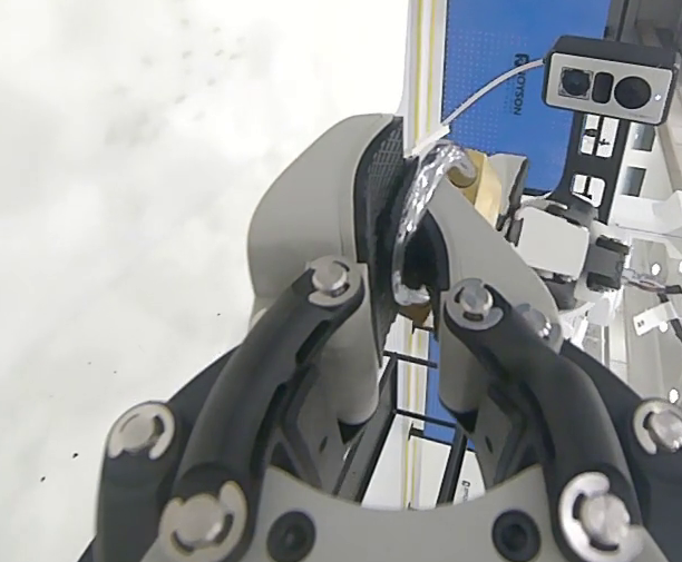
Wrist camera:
the spot at x=78, y=312 depth estimate - 11.4 in.
estimated depth of the spot at x=153, y=273 - 13.2 in.
measured distance the spot at x=153, y=273 to the spot at x=298, y=67 - 7.8 in.
the spot at x=32, y=53 → the spot at x=285, y=68 length - 8.6 in.
